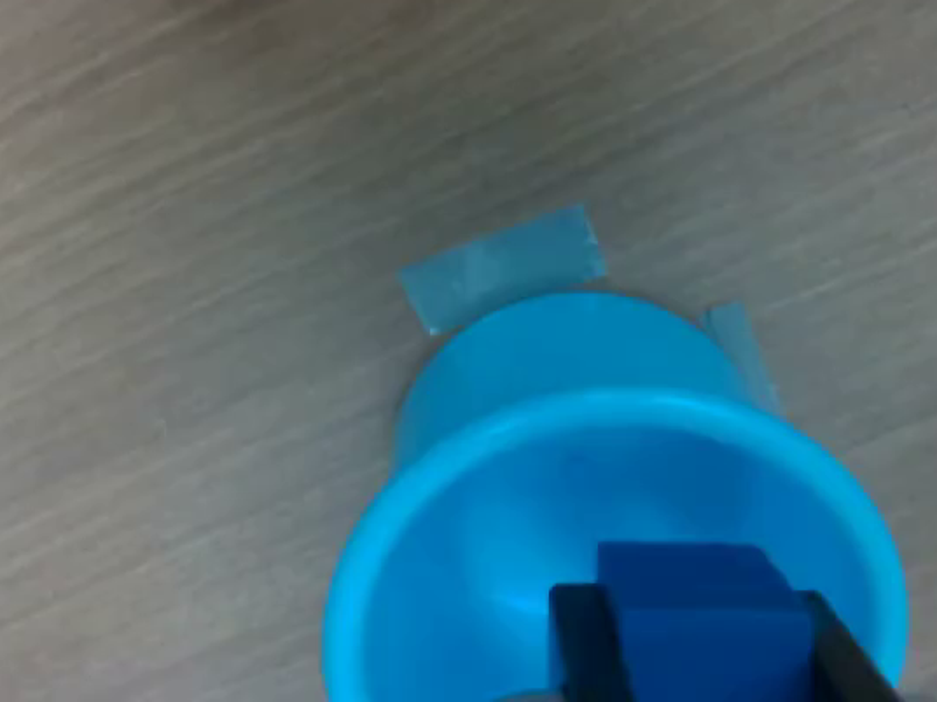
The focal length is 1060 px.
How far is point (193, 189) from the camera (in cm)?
23.2
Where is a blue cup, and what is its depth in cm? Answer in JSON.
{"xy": [579, 421], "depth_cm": 16.9}
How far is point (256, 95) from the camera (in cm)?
22.5
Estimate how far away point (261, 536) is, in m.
0.261
